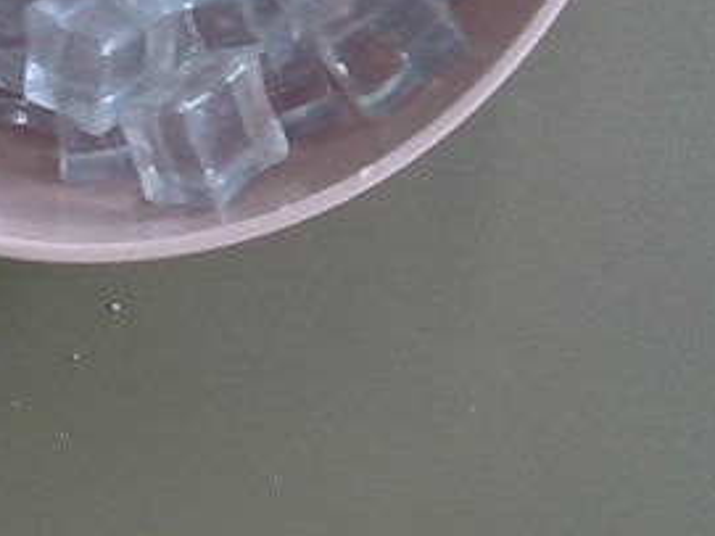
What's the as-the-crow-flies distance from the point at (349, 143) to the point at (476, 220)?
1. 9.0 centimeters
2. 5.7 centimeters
1
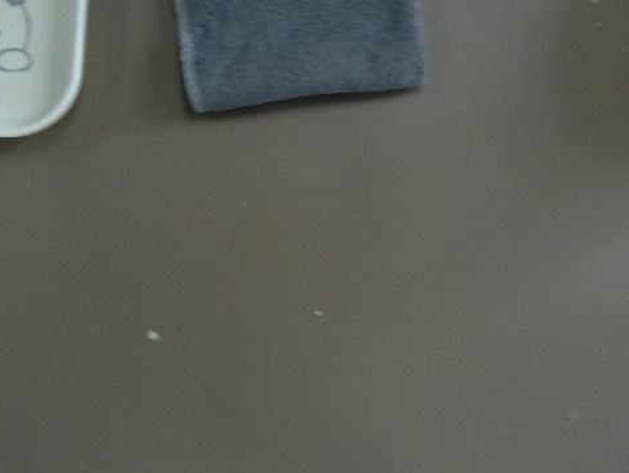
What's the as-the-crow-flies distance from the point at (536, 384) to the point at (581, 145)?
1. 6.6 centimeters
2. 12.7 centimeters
2
